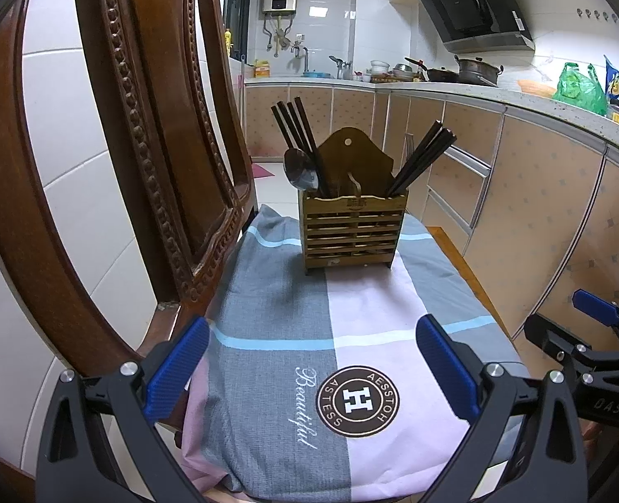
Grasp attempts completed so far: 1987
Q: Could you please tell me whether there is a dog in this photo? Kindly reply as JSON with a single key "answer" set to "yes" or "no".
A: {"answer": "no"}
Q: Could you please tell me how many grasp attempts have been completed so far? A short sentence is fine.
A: So far, 1987 grasp attempts have been completed.
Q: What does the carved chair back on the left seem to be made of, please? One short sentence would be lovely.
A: It seems to be made of dark, polished wood.
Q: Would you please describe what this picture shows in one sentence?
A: A gripper with blue pads faces a slatted holder of utensils standing on a cloth-covered surface beside a carved wooden chair back, with a kitchen in the background.
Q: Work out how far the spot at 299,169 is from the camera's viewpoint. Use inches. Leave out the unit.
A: 10.6
